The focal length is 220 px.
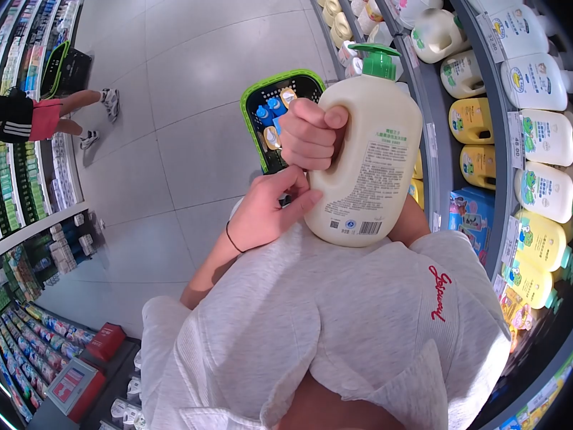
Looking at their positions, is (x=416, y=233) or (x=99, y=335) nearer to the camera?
(x=416, y=233)

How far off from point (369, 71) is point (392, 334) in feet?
0.813

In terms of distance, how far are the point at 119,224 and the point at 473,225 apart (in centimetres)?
219.8

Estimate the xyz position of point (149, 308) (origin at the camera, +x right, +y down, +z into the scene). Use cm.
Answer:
(-21.4, 15.0, 27.6)

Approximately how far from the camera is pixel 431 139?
20.43 inches

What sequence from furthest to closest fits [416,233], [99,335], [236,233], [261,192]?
[99,335], [416,233], [236,233], [261,192]

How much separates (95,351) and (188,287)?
2417 mm

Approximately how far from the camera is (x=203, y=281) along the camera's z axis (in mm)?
309

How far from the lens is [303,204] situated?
0.795 feet

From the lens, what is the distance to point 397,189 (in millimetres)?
225

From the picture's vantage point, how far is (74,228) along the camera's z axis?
1.219 meters

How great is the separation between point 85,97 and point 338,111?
1.412 meters

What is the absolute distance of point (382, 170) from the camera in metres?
0.209

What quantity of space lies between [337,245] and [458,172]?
23.66 inches

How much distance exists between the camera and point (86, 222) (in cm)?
128.2

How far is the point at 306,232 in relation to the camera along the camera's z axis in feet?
1.000

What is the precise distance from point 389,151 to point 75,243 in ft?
7.295

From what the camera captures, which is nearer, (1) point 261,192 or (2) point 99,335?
(1) point 261,192

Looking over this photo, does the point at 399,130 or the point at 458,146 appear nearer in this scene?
the point at 399,130

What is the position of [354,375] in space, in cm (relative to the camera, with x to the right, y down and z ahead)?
(5.2, 11.7, 12.5)

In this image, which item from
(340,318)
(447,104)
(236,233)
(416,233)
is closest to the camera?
(340,318)

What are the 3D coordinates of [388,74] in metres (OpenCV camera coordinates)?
(0.104, -0.137, 0.169)

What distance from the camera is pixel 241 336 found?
7.33 inches
